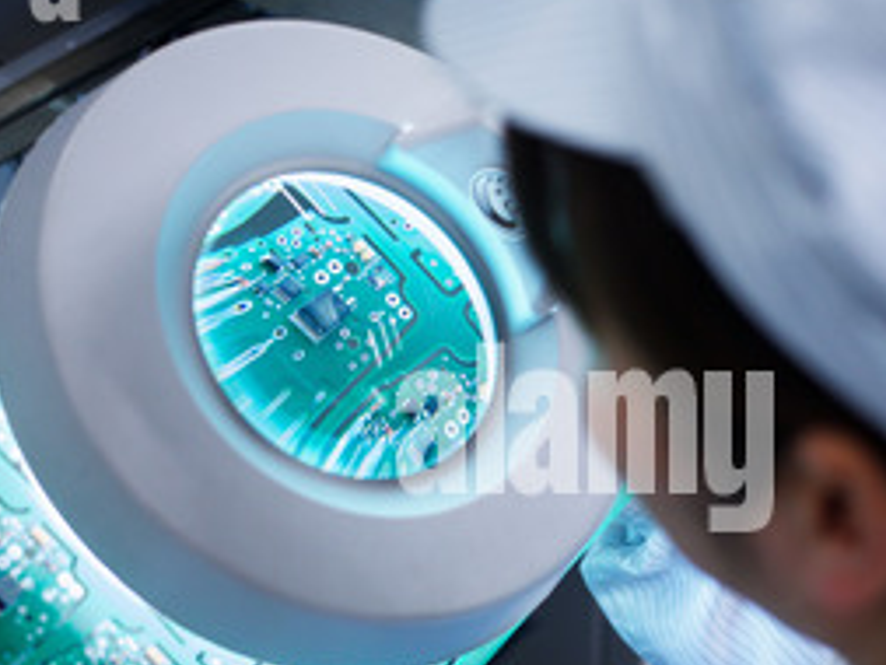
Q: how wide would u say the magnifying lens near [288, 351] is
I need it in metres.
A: roughly 0.204 metres
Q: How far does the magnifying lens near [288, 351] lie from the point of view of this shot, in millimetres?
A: roughly 697 millimetres
